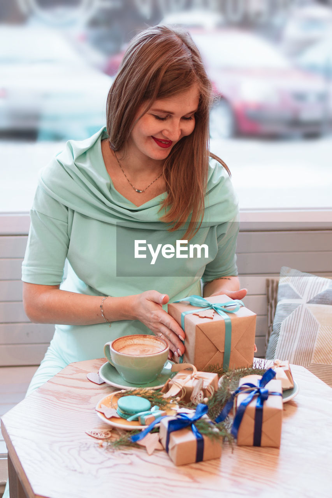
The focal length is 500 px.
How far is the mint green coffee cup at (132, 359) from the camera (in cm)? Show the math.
Opposite edges: (104, 353), (168, 353)
Real size ≈ 13.2 cm
Apparent size = 168 − 104 = 64 px
Distance from the camera = focal length × real size / apparent size = 500 × 13.2 / 64 = 103.1 cm
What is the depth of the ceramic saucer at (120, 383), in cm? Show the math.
Opposite edges: (99, 368), (174, 374)
Real size ≈ 16.0 cm
Apparent size = √((174 − 99)² + (374 − 368)²) = 75 px
Distance from the camera = focal length × real size / apparent size = 500 × 16.0 / 75 = 106.7 cm
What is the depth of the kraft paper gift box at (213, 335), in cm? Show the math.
Opposite edges: (168, 314), (255, 314)
Real size ≈ 18.3 cm
Apparent size = 255 − 168 = 87 px
Distance from the camera = focal length × real size / apparent size = 500 × 18.3 / 87 = 105.2 cm
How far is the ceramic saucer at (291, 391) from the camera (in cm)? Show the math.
Opposite edges: (282, 399), (298, 385)
Real size ≈ 4.3 cm
Apparent size = √((298 − 282)² + (399 − 385)²) = 21 px
Distance from the camera = focal length × real size / apparent size = 500 × 4.3 / 21 = 102.4 cm
